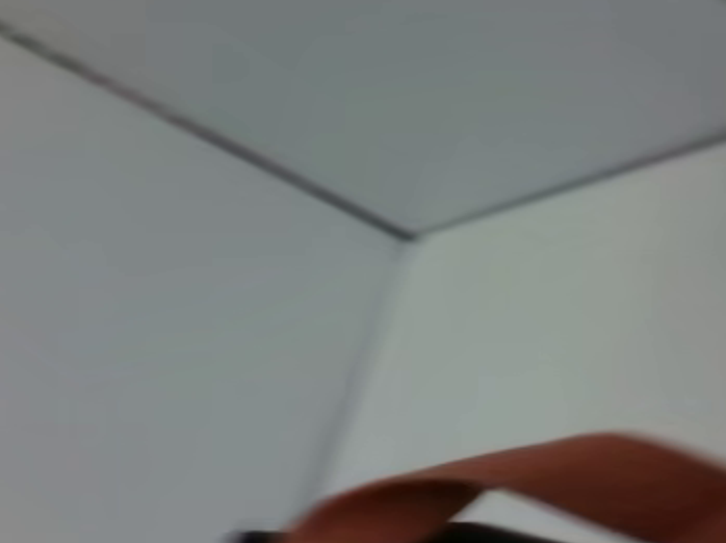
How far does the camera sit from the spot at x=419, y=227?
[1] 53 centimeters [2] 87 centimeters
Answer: 2
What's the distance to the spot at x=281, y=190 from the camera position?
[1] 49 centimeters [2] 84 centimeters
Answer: 2
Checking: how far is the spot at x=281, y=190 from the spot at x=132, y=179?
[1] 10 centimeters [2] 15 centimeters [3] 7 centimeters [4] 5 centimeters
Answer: 1
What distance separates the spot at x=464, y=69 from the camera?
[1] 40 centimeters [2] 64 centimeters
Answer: 2
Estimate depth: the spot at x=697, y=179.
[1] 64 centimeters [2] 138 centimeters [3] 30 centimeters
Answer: 1
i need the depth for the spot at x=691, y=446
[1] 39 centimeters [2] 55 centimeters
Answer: 2
